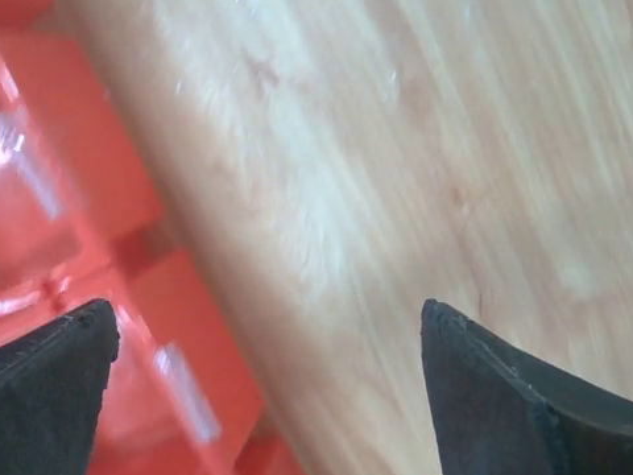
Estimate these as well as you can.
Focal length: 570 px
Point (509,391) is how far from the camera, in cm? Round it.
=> Roughly 9 centimeters.
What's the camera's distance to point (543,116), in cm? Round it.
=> Roughly 25 centimeters.
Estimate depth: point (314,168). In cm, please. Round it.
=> Roughly 28 centimeters.
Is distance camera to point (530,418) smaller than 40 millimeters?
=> Nope.
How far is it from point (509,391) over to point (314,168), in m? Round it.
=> Roughly 0.20 meters.
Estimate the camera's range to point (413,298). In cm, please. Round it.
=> Roughly 29 centimeters.
